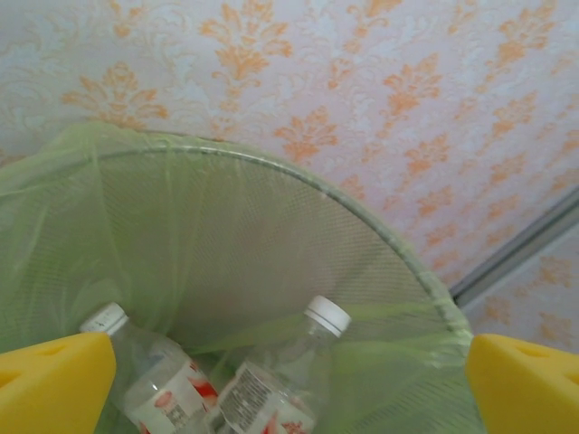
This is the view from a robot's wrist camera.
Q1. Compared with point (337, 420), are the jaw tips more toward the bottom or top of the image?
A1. The jaw tips are closer to the top edge than point (337, 420).

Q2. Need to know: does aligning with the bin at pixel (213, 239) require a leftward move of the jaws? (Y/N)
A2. Y.

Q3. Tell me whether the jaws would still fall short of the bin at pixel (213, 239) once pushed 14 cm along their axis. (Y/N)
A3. Y.

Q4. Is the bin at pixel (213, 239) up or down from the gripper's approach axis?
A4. You'd move down.

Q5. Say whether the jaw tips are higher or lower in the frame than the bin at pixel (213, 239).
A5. The jaw tips are lower in the frame.

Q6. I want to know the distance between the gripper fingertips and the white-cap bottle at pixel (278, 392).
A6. It's 0.162 m.

